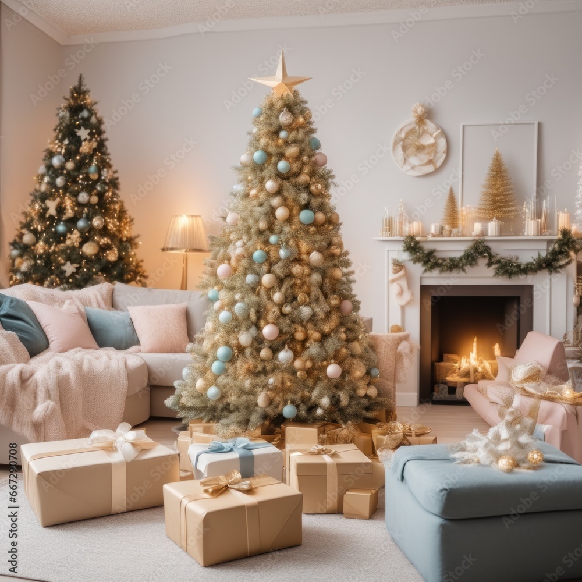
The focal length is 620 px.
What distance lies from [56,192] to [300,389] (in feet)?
10.2

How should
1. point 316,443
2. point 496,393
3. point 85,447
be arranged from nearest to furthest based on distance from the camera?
point 85,447
point 316,443
point 496,393

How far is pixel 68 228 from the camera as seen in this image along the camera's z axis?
5309mm

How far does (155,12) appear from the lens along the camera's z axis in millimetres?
5520

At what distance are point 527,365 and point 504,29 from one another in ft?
10.4

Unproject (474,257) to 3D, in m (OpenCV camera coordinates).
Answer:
(1.49, -0.27, 5.04)

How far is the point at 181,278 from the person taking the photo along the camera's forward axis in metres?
5.88

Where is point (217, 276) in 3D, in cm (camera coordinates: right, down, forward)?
(-42, -9, 358)

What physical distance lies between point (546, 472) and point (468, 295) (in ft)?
10.8

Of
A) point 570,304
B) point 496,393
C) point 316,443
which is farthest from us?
point 570,304

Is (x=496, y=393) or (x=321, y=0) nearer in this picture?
(x=496, y=393)

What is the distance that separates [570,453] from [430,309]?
2.17 m

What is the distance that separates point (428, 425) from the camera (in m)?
4.41

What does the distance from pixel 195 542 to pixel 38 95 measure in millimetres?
4877

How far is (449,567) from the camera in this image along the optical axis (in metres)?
1.95

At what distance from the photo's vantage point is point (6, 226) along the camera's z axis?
537cm

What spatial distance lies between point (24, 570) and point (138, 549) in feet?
1.29

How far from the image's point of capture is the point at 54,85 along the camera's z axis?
5992mm

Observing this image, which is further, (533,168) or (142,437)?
(533,168)

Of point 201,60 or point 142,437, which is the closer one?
point 142,437

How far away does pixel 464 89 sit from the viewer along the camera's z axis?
5289mm

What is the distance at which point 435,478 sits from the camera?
2002mm

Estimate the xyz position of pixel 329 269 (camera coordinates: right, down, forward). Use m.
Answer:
(0.21, -0.12, 3.48)
